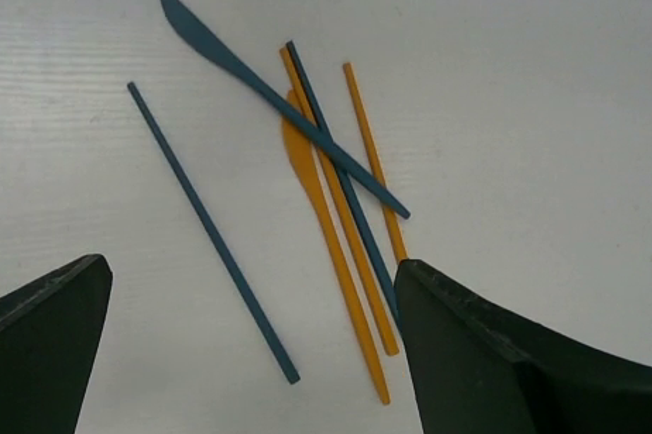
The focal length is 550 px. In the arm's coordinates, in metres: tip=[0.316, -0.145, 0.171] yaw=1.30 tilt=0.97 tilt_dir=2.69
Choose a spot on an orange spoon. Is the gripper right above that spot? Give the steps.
Orange spoon: at (298, 147)
Where the gripper would land: (191, 253)
Gap right in the picture: about 0.059 m
Gap up in the picture: about 0.060 m
Picture right, in the arm's axes = (cos(yaw), sin(yaw)) = (cos(1.30), sin(1.30)) = (0.267, 0.964)
Picture up, in the arm's axes = (-sin(yaw), cos(yaw)) = (-0.964, 0.267)
Move = gap right * picture right + gap up * picture up = 0.059 * (0.267, 0.964) + 0.060 * (-0.964, 0.267) = (-0.042, 0.073) m
Goal = tip + move = (0.316, -0.145) + (-0.042, 0.073) = (0.274, -0.072) m
Length of the move = sqrt((-0.042)^2 + 0.073^2) = 0.084 m
Lined up (within 0.02 m)? 0.084 >= 0.02, so no
